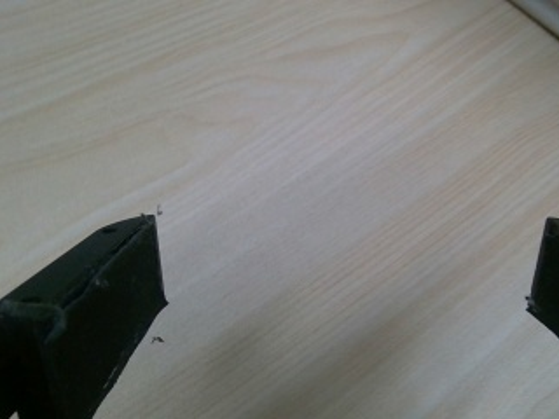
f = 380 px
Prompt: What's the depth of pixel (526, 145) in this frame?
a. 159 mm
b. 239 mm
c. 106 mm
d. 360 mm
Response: a

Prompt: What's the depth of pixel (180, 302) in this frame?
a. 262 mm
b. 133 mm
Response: b

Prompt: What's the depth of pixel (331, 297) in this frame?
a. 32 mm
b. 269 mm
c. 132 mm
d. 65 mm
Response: c

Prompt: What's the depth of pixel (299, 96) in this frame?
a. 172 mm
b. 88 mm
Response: a

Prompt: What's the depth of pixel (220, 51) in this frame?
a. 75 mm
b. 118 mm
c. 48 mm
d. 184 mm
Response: d

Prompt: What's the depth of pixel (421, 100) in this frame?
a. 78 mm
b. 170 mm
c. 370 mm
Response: b

